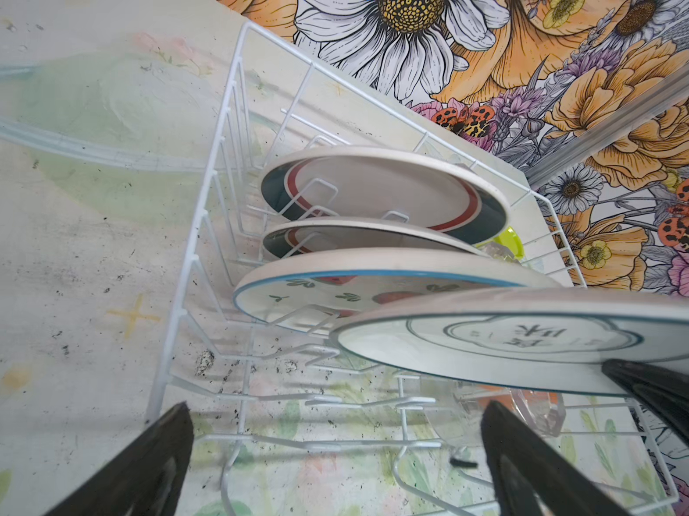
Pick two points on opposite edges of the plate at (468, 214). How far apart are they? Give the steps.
Physical span ≈ 16.5 cm
Edge pixels: (262, 174), (509, 207)
Span in pixels = √((509 − 262)² + (207 − 174)²) = 249 px
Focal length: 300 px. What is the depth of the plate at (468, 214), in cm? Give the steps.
Depth = focal length × physical span / span in pixels = 300 × 16.5 / 249 = 19.9 cm
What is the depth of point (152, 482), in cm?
7.4
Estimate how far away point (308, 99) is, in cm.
43.3
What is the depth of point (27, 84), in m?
0.24
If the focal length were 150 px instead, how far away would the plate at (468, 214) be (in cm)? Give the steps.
Depth = focal length × physical span / span in pixels = 150 × 16.5 / 249 = 9.9 cm
